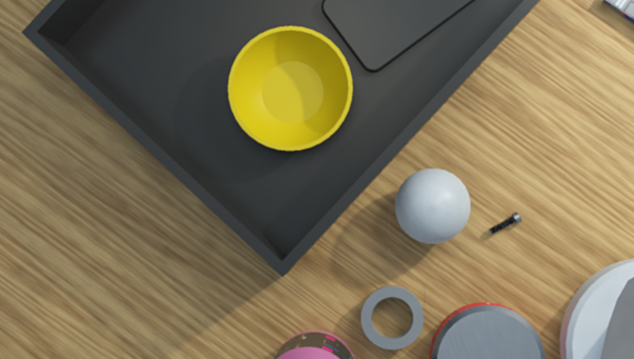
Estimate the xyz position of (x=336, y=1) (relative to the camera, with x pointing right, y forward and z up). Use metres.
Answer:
(0.015, 0.862, 0.138)

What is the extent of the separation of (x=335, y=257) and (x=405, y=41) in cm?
17.6

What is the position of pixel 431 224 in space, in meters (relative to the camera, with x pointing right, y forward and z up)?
(0.084, 0.812, -0.033)

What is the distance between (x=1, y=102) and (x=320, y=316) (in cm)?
30.4

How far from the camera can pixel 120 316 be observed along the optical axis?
0.874m

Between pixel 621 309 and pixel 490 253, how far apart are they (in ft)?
0.493

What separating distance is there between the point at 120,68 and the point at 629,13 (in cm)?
39.6

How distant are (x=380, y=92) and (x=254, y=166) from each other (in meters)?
0.115

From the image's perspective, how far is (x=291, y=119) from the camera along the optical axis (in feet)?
2.839

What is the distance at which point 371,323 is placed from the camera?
0.847 m

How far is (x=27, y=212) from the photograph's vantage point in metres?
0.879

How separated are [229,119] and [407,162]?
14.3 centimetres

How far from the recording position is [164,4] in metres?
0.876

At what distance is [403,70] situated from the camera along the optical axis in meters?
0.867

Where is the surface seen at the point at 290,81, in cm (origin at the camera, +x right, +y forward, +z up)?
(-2.1, 86.6, 7.7)

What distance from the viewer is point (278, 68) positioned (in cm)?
86.7

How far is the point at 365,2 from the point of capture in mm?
861

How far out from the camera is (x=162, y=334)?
872 millimetres
